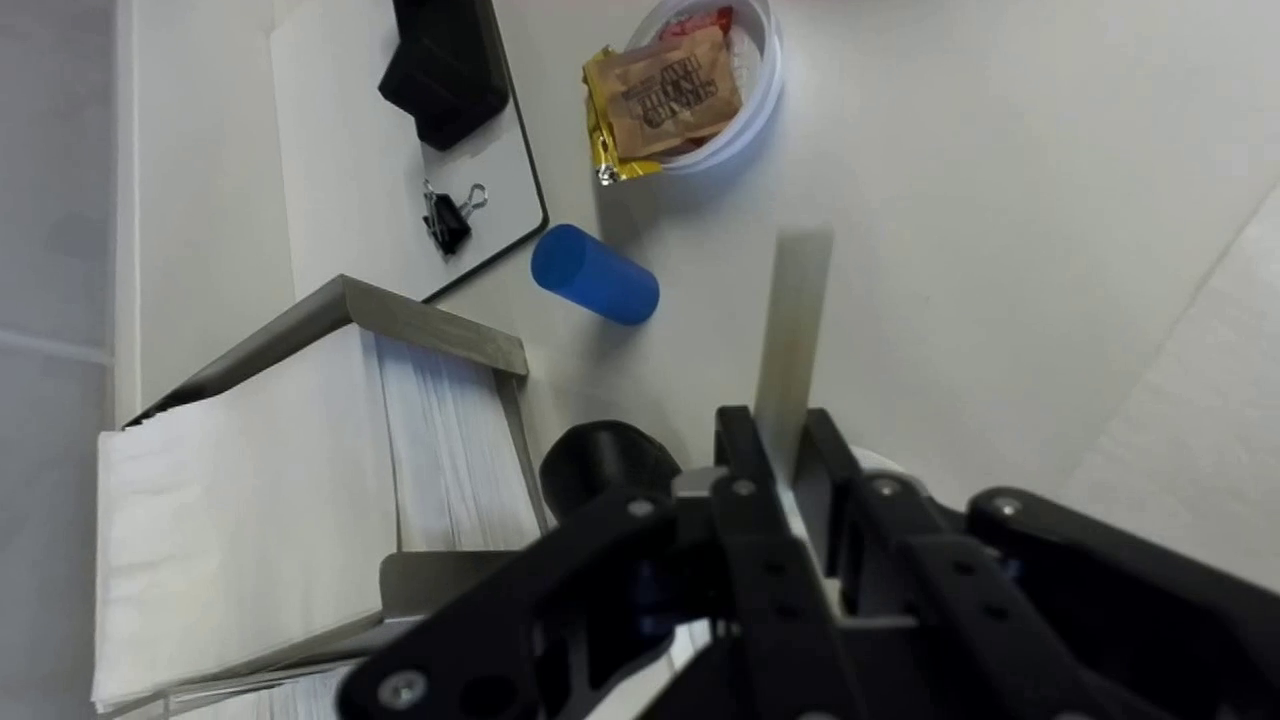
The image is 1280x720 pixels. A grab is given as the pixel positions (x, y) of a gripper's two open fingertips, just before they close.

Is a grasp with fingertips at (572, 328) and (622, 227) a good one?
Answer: Yes

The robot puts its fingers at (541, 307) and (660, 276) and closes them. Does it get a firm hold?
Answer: Yes

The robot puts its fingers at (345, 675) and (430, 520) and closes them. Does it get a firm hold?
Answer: No

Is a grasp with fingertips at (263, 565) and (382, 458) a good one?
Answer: No

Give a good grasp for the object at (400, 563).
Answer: [[326, 620], [455, 574]]

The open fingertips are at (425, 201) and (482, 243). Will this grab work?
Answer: Yes

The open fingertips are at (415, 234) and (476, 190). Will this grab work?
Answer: Yes

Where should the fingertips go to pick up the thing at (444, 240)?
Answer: [[442, 186], [469, 248]]

